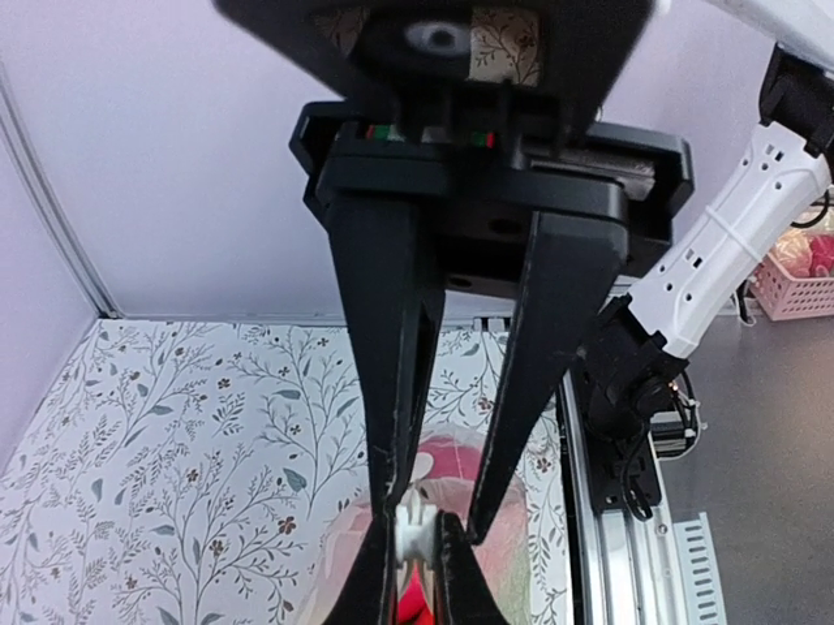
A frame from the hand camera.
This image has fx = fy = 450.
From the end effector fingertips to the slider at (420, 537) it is 5 millimetres.
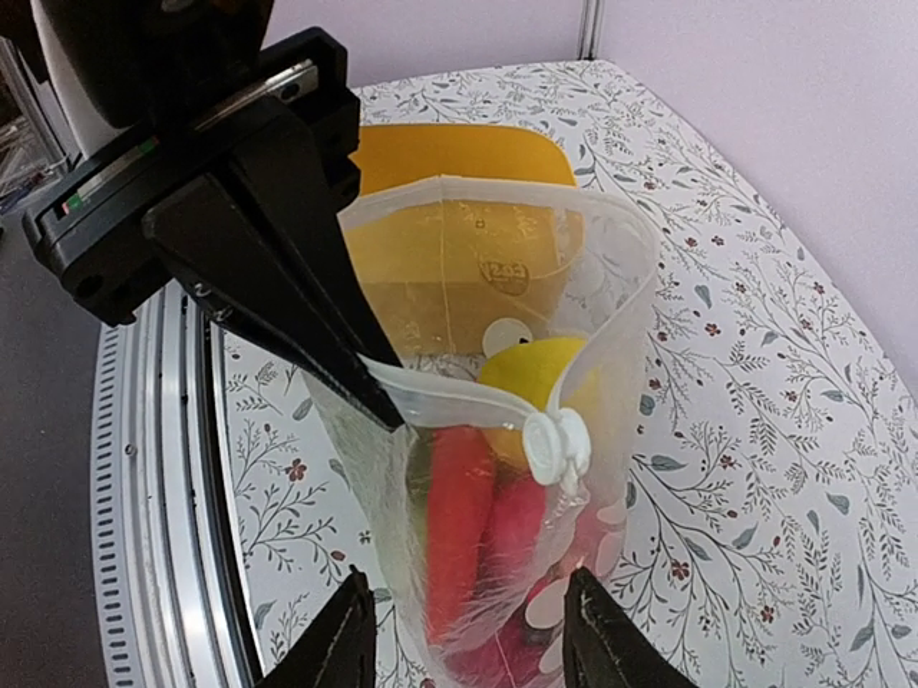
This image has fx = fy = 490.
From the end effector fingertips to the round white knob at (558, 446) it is 36 millimetres.
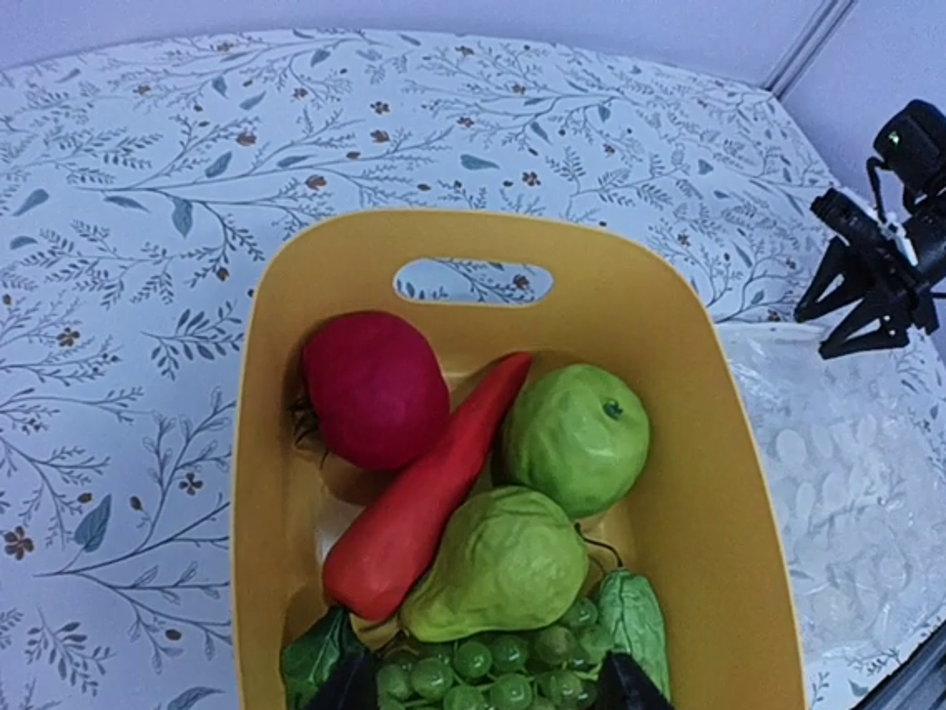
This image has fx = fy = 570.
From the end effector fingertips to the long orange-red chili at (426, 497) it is 170 millimetres.
